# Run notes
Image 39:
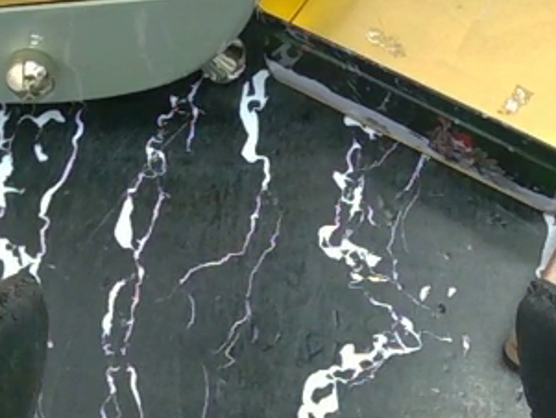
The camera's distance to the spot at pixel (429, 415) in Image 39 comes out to 333 mm.
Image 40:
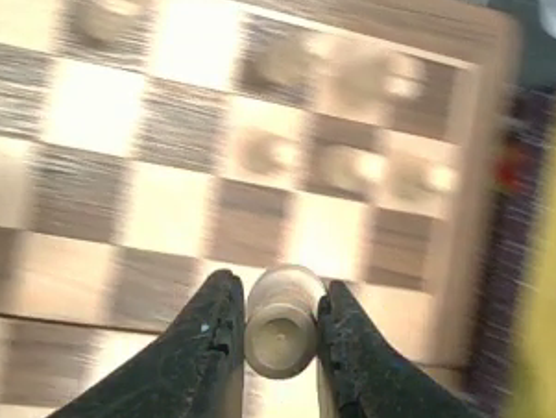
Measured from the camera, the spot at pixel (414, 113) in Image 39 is 355 mm away.
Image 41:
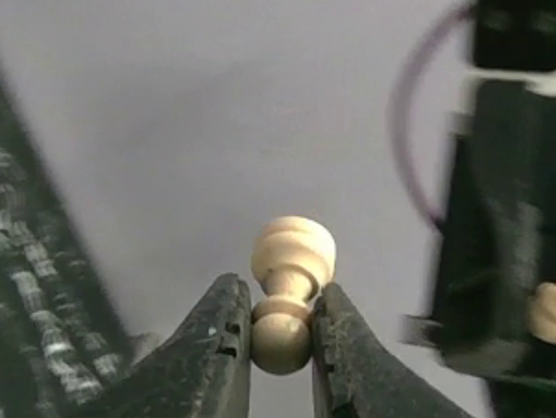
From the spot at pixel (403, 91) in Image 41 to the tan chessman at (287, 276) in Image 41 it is 567 mm.
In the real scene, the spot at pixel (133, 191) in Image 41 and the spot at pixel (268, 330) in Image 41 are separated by 625 mm, point to point.
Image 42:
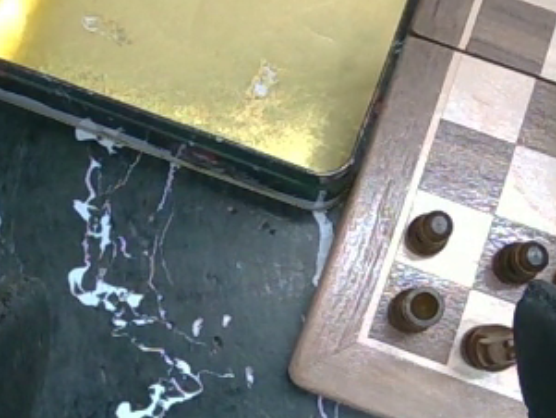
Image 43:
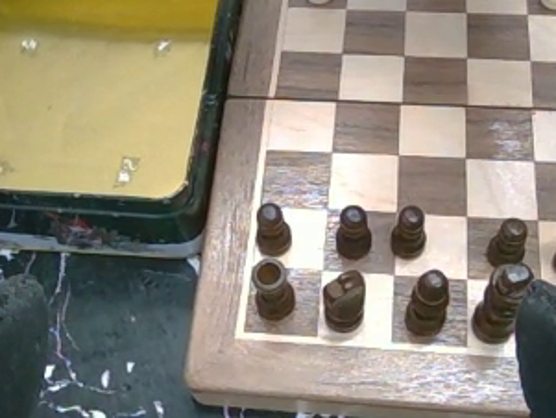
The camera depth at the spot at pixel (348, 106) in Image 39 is 387 mm.
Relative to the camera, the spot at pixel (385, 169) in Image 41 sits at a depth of 710 mm.
